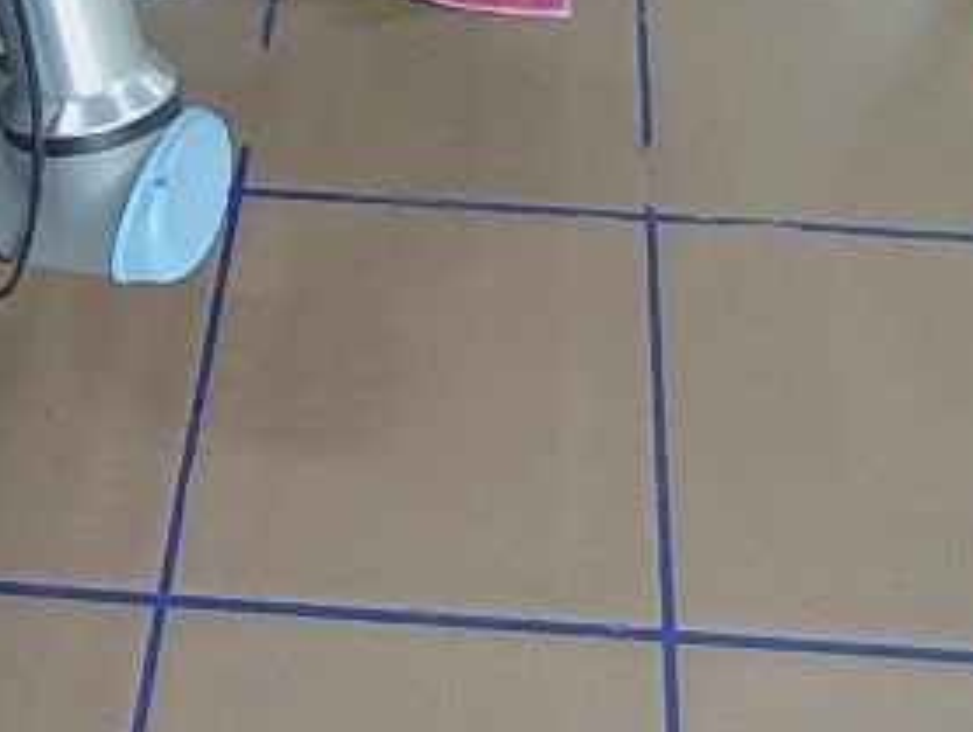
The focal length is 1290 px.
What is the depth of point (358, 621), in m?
1.012
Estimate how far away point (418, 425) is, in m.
1.110
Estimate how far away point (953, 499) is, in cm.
107.1
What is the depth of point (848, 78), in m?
1.342
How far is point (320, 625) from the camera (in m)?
1.009
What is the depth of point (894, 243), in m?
1.220
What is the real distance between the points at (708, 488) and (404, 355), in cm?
28.4
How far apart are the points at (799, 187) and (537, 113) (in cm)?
26.7
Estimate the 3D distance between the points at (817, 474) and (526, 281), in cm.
30.3
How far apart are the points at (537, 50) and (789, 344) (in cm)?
40.9
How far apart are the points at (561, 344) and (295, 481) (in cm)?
26.7
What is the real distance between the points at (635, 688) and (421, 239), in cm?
44.6
